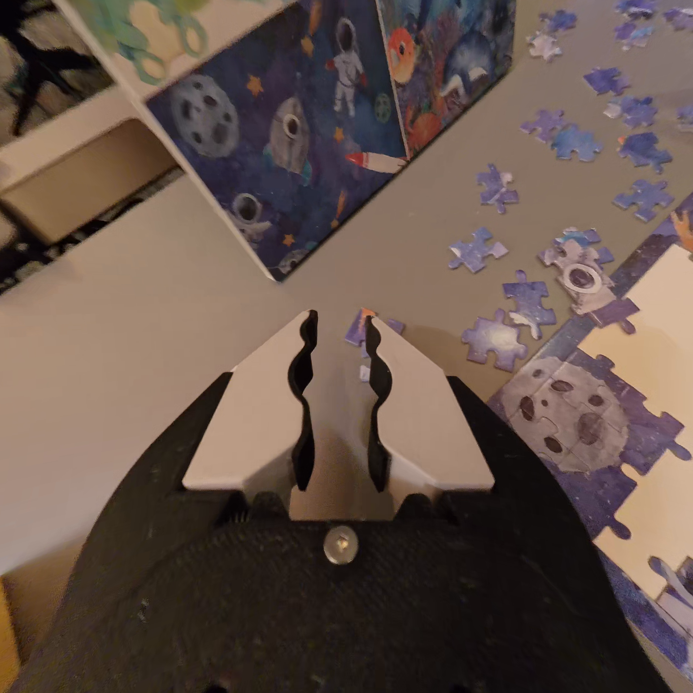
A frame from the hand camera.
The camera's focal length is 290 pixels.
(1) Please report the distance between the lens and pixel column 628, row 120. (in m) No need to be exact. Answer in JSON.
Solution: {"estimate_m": 0.24}
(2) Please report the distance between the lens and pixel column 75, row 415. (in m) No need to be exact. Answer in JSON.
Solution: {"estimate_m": 0.19}
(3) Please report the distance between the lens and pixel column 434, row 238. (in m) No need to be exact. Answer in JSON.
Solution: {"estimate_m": 0.22}
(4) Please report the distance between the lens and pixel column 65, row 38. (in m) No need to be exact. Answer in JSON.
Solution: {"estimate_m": 1.73}
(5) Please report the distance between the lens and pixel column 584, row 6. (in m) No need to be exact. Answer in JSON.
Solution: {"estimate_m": 0.29}
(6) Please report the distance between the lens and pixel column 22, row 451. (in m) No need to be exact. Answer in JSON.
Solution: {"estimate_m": 0.18}
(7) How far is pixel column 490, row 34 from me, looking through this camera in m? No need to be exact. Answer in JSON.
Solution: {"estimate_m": 0.24}
